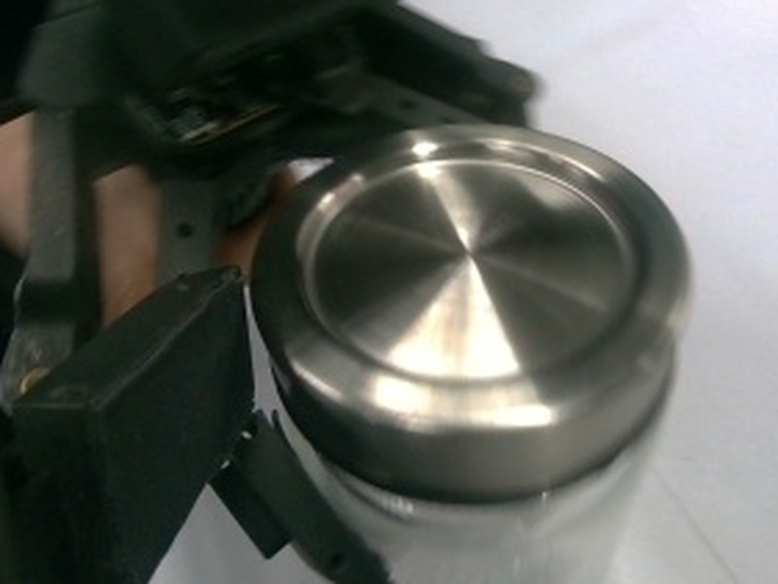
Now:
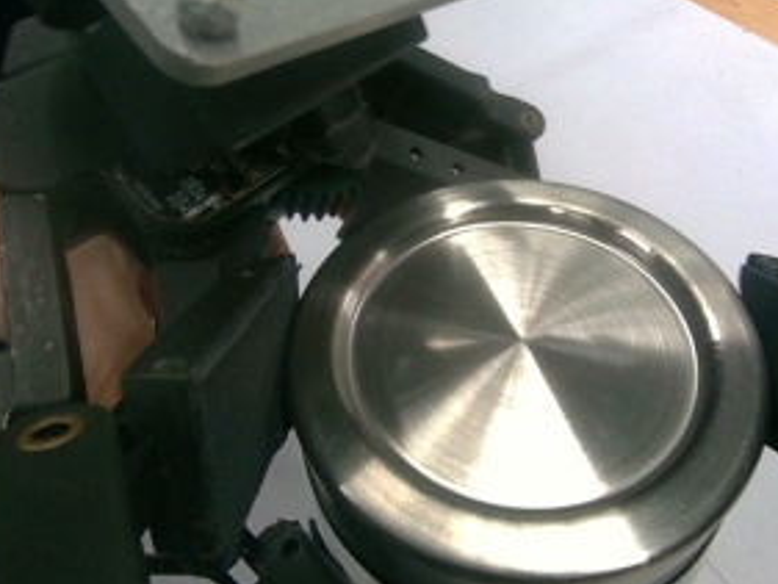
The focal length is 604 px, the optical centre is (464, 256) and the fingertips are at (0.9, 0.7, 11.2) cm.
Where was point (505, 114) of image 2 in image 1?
[495, 77]
